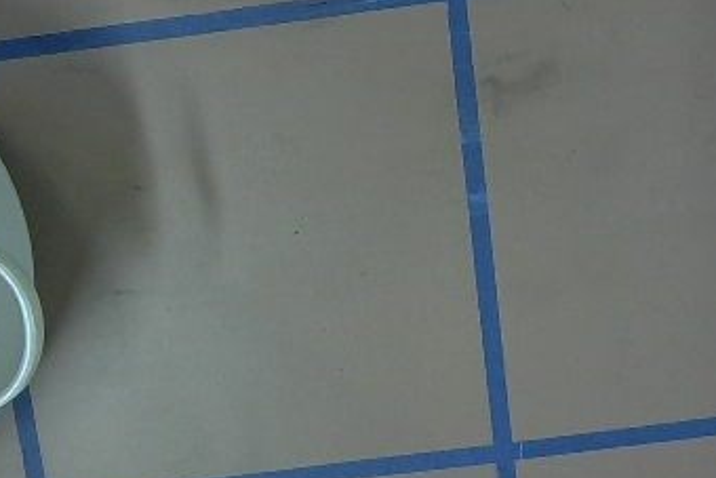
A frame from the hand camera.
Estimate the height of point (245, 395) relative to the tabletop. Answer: about 0.0cm
